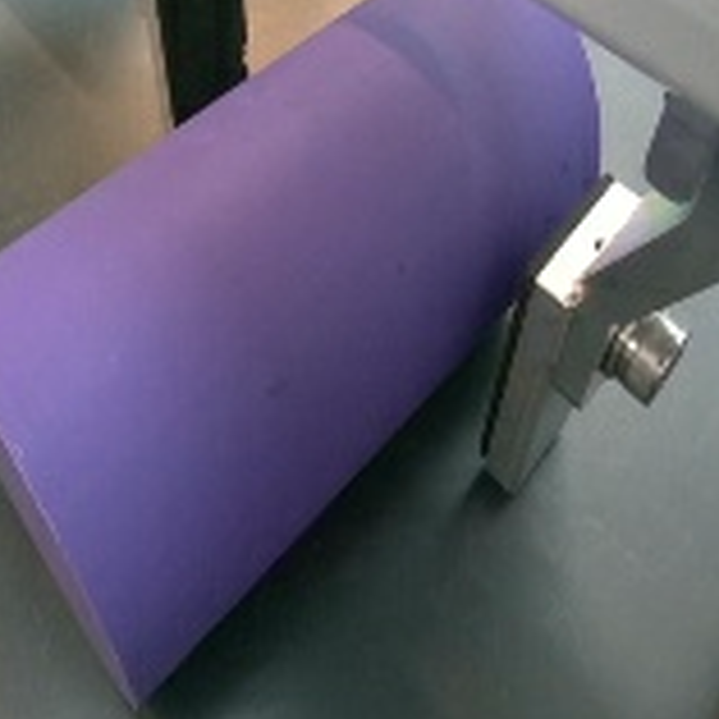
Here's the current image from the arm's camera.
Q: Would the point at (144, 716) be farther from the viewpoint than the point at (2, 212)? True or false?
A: False
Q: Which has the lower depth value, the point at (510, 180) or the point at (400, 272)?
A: The point at (400, 272)
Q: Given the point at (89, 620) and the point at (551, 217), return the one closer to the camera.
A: The point at (89, 620)
